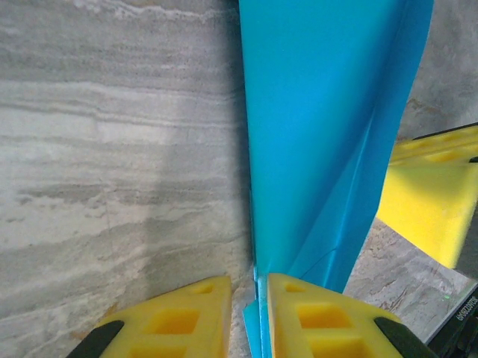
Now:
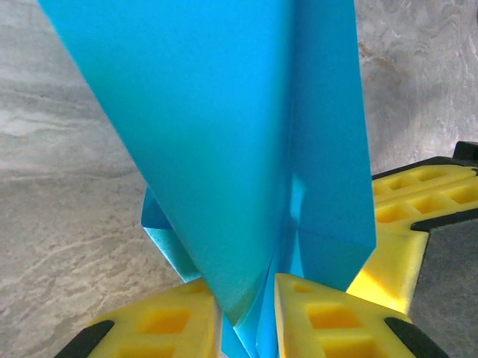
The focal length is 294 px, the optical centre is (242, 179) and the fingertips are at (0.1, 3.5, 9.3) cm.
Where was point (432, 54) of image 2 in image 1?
[475, 93]
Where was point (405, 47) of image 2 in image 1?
[450, 92]
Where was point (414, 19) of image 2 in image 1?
[458, 67]
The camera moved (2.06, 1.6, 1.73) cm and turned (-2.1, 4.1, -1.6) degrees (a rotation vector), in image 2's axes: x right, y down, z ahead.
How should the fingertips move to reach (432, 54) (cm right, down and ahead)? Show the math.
Match in image 1: (475, 93)
Lens distortion: small
Corrected for the turn = (475, 93) rotated by (2.1, -4.1, 1.6) degrees = (447, 92)
Disparity in y = 92 - 54 = 38 px
Pixels from centre = 92 - 179 = -87 px
Depth = (focal length × move down - pixels from centre × move ahead) / disparity = (294 × 1.6 - (-87) × 1.73) / 38 = (470.4 - (-150.51)) / 38 = 620.91 / 38 = 16.3 cm
Right of the camera ≈ 10.7 cm
Down from the camera ≈ -7.0 cm
Offset = (right, down, depth) - fingertips = (10.7, -7.0, 16.3) - (0.1, 3.5, 9.3) = (10.6, -10.5, 7.0) cm
Between the fingers? no
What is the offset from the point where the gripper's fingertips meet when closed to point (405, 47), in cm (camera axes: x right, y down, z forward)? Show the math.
Match in image 1: (450, 92)
Lens distortion: small
Corrected for the turn = (450, 92) rotated by (2.1, -4.1, 1.6) degrees = (424, 90)
Disparity in y = 90 - 47 = 43 px
Pixels from centre = 90 - 179 = -89 px
Depth = (focal length × move down - pixels from centre × move ahead) / disparity = (294 × 1.6 - (-89) × 1.73) / 43 = (470.4 - (-153.97)) / 43 = 624.37 / 43 = 14.5 cm
Right of the camera = (x - centre x) × depth / focal length = (405 - 242) × 14.5 / 294 = 8.0 cm
Down from the camera = (y - centre y) × depth / focal length = (47 - 179) × 14.5 / 294 = -6.5 cm
Offset = (right, down, depth) - fingertips = (8.0, -6.5, 14.5) - (0.1, 3.5, 9.3) = (7.9, -10.0, 5.2) cm
Between the fingers? no
